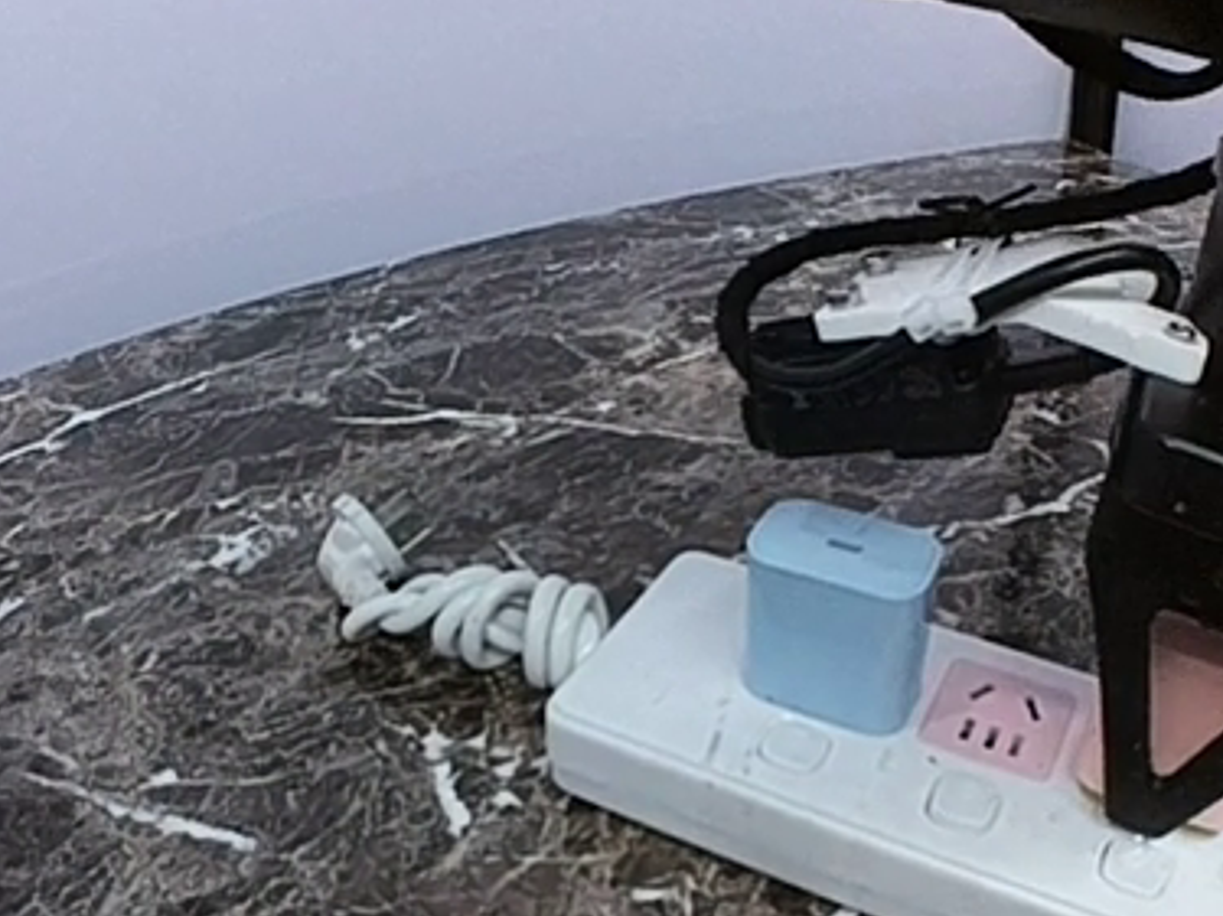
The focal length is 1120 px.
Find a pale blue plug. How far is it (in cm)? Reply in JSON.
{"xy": [839, 581], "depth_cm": 23.4}
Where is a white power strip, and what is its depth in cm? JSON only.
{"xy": [993, 858], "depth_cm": 22.0}
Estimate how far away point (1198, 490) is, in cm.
14.8
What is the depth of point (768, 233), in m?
0.603
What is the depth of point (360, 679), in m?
0.332
